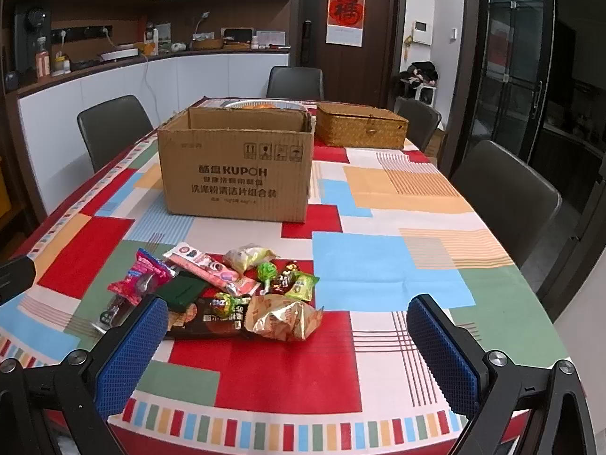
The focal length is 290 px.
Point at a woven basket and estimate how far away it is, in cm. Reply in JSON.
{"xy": [361, 125], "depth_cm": 76.0}
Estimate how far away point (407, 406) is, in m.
0.21
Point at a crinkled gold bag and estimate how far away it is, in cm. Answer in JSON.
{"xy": [284, 321], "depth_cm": 26.2}
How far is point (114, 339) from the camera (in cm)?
7.2
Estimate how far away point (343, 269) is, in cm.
37.6
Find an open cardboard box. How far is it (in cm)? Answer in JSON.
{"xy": [237, 168], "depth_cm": 40.9}
